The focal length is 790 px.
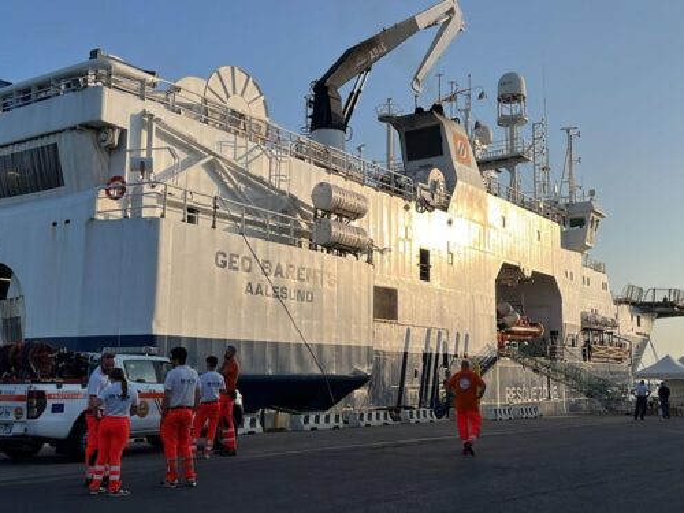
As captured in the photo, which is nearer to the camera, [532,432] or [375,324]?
[532,432]

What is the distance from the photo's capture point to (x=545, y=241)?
106 feet

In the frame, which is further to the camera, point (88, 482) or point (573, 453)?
point (573, 453)

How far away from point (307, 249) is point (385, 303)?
13.8 ft

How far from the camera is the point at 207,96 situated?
20.5 meters

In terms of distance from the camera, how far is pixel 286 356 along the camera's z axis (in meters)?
18.9

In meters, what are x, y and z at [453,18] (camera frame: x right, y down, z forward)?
(4.35, -9.28, 30.56)

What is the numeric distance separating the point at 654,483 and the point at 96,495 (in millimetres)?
6516

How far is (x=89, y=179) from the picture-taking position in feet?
57.6

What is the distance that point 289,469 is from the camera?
10569 millimetres

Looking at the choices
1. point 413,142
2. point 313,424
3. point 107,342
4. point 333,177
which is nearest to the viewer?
point 107,342

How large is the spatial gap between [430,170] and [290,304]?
9.46m

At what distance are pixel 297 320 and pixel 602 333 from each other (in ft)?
74.6

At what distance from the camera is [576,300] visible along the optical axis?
113 ft

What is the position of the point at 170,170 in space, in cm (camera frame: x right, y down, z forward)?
(-392, -197, 1839)

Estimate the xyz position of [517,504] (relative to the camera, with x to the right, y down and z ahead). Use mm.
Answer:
(1757, 2476, 7799)

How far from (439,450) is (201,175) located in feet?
30.3

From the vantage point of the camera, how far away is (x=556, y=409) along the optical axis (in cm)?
3016

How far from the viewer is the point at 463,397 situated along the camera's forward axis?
510 inches

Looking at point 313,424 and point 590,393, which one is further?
point 590,393

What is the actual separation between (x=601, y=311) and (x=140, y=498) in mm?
32756

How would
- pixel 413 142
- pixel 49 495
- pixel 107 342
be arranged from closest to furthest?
1. pixel 49 495
2. pixel 107 342
3. pixel 413 142

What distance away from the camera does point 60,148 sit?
1785cm
